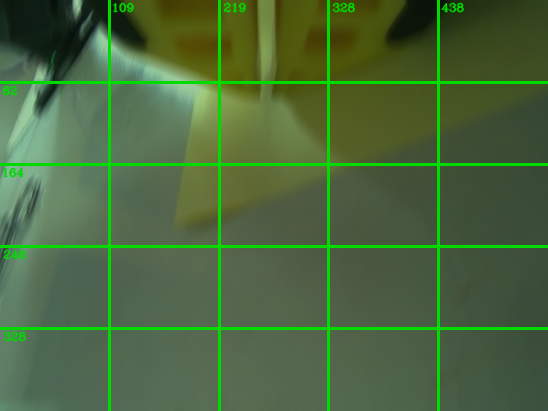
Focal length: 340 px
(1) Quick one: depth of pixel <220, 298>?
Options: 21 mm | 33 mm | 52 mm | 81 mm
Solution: 81 mm
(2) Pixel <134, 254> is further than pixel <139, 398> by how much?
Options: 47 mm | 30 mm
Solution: 30 mm
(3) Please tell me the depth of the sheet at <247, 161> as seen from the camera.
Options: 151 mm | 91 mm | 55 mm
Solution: 91 mm
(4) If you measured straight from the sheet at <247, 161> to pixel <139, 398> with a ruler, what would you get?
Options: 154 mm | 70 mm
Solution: 70 mm
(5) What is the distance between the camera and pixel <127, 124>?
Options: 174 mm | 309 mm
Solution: 174 mm
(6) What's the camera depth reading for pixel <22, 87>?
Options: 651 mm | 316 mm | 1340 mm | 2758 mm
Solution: 651 mm
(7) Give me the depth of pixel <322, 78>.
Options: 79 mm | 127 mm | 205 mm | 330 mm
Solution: 79 mm
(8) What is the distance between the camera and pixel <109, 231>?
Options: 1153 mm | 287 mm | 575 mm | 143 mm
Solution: 143 mm
